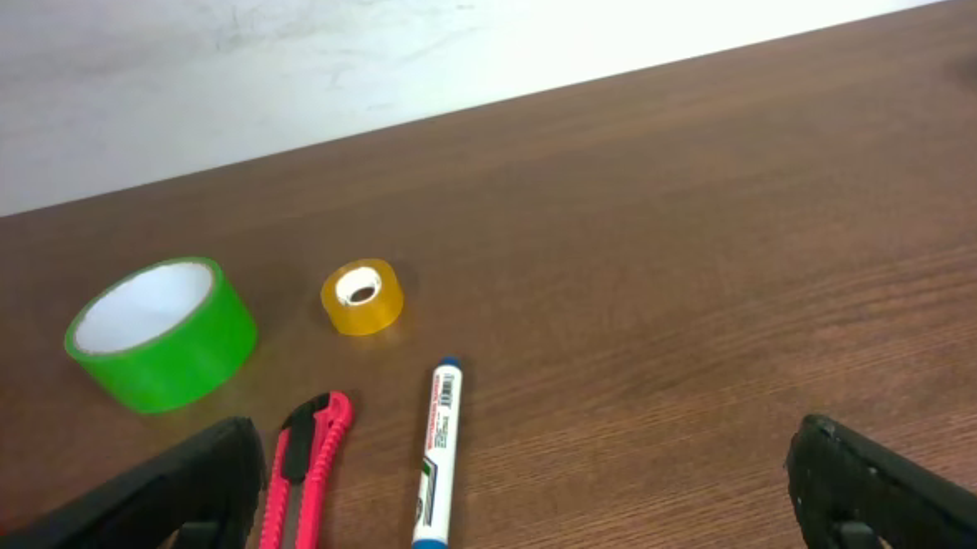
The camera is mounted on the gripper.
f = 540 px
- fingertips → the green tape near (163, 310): 36.8 cm
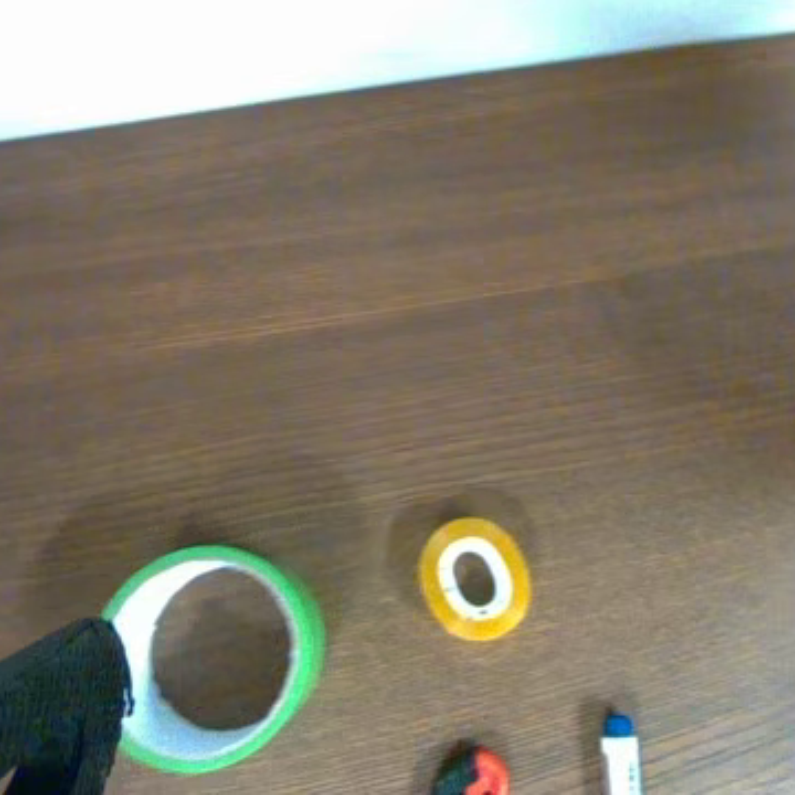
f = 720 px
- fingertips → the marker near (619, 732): 27.7 cm
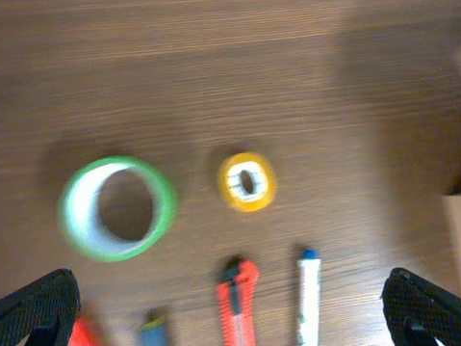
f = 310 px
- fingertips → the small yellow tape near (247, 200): 21.3 cm
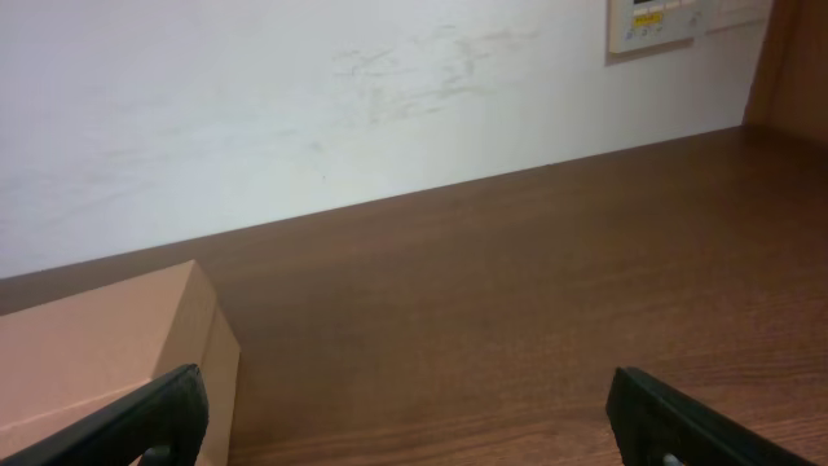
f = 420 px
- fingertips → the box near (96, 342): 26.1 cm
